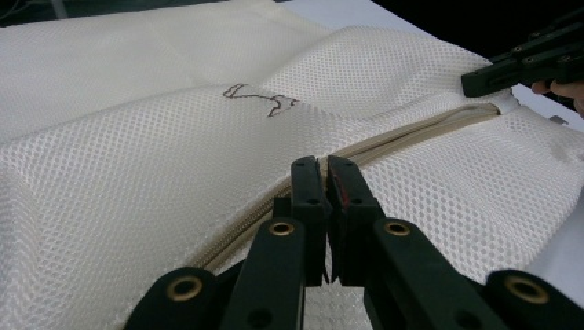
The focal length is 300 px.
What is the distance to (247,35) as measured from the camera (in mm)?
375

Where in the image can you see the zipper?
(413, 135)

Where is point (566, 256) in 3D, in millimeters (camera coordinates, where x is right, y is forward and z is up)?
(238, 257, -79)

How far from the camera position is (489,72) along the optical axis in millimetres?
209

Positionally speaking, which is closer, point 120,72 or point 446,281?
point 446,281

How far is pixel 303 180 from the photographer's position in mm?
91

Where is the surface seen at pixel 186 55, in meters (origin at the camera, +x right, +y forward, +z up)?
(-0.117, 0.329, 0.121)

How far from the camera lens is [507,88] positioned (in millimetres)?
219

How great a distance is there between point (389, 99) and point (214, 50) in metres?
0.210

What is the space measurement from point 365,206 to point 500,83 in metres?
0.201

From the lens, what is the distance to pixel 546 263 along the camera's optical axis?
248 millimetres

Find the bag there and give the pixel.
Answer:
[324, 164]

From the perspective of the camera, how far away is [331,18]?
0.449 meters

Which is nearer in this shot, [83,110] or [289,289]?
[289,289]

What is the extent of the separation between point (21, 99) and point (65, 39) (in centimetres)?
9.1

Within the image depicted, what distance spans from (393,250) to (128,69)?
12.88 inches

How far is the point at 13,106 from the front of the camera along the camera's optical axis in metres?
0.252

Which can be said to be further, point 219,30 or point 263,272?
point 219,30

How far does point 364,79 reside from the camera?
0.264 m
